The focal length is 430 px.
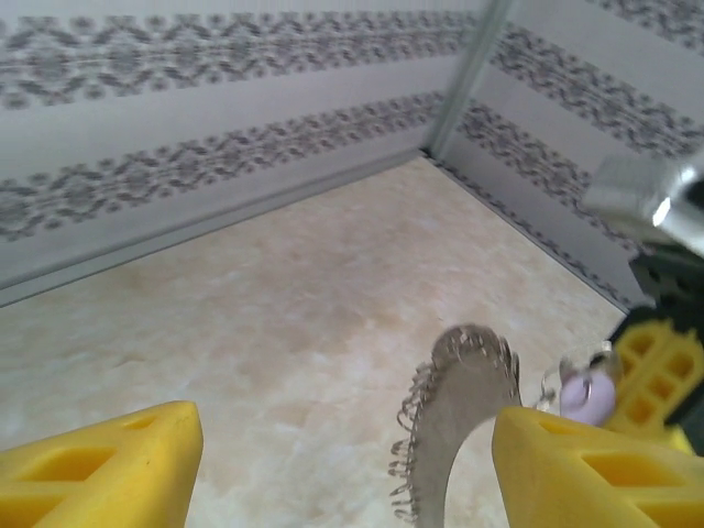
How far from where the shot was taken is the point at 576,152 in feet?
2.291

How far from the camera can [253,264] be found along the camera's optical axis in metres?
0.527

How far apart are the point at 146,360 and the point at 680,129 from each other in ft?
2.406

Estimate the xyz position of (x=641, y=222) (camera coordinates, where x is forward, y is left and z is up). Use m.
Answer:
(0.155, -0.107, 0.016)

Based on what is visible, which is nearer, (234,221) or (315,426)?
(315,426)

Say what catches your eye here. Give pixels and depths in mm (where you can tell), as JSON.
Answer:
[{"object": "keyring", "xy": [468, 385]}, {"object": "key", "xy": [583, 396], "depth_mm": 178}]

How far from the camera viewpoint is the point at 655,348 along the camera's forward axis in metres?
0.178

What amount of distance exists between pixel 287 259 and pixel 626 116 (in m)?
0.539

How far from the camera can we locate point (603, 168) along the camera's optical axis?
0.177m

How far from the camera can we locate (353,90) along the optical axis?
2.037 ft

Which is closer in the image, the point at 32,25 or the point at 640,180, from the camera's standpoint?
the point at 640,180

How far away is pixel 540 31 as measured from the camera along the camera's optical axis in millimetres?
672

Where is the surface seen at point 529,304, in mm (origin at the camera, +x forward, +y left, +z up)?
(606, -260, -51)

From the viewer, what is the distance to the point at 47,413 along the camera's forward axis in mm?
360

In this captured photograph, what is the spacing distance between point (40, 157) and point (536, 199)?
0.731 metres

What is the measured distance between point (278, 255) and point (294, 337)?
121 mm

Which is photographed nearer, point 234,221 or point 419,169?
point 234,221

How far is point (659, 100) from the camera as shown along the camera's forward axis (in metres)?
0.597
